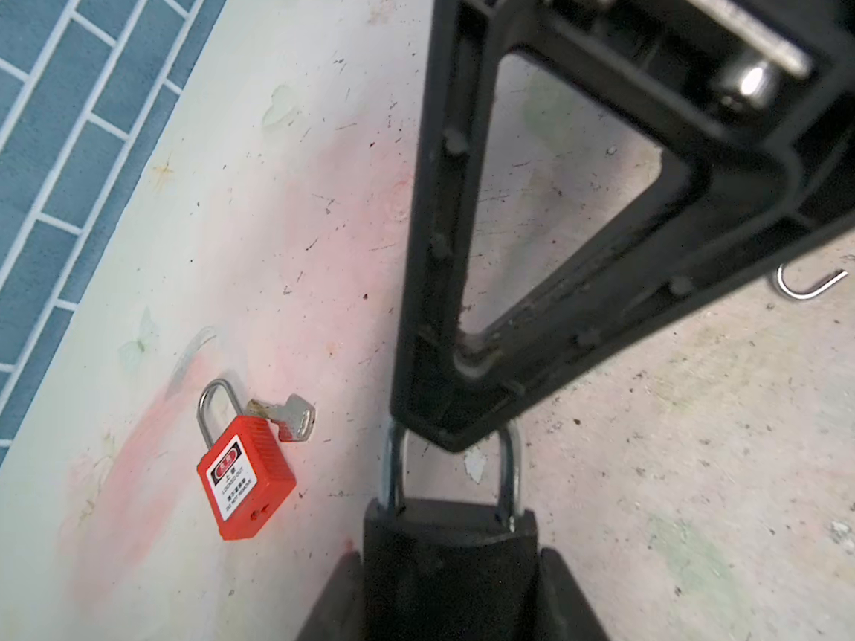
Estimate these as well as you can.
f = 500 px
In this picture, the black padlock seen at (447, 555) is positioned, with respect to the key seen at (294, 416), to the right.
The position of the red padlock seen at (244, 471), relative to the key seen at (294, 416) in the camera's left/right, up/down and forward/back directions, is 0.020 m left, 0.022 m down and 0.019 m back.
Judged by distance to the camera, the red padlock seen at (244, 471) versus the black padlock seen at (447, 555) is farther.
